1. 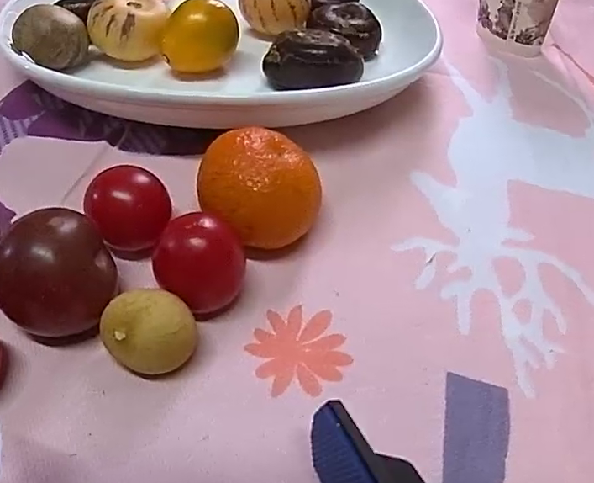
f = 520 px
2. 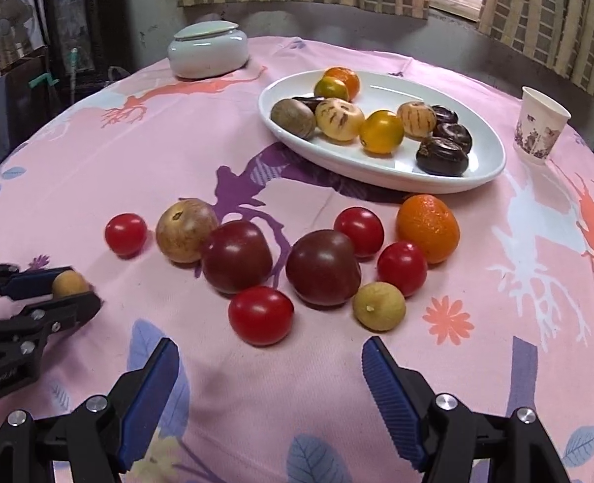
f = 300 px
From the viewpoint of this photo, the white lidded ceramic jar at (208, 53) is 38.8 cm away.
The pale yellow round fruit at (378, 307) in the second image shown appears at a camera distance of 14.3 cm.
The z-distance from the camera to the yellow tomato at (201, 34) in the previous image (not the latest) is 23.2 cm.
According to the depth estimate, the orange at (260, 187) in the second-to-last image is 16.8 cm from the camera.
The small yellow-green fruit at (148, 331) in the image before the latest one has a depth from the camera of 13.4 cm.
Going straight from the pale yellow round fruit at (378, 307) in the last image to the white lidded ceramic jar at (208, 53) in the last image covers 44.1 cm.
